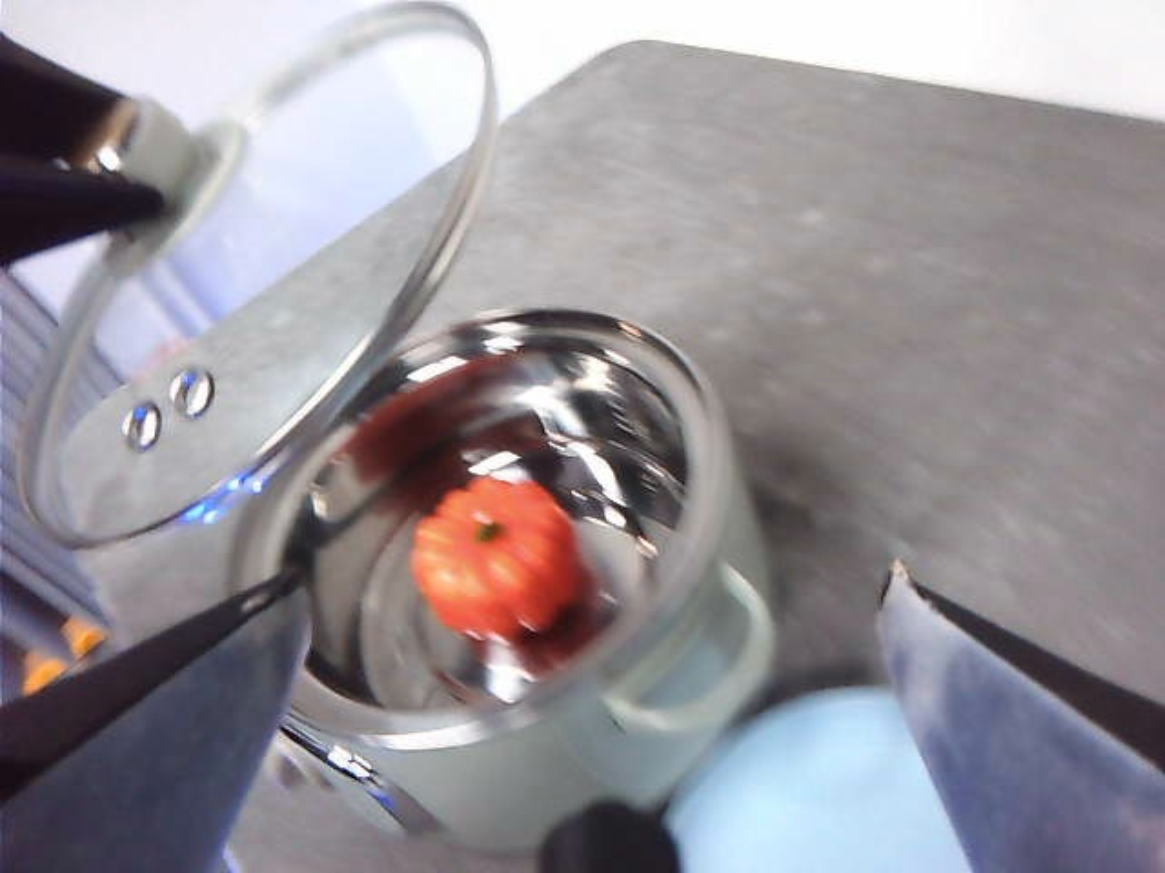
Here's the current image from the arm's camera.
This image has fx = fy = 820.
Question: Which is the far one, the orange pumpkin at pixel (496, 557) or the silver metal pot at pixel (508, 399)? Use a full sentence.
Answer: Checking the orange pumpkin at pixel (496, 557) against the silver metal pot at pixel (508, 399), the farther from the camera turns out to be the silver metal pot.

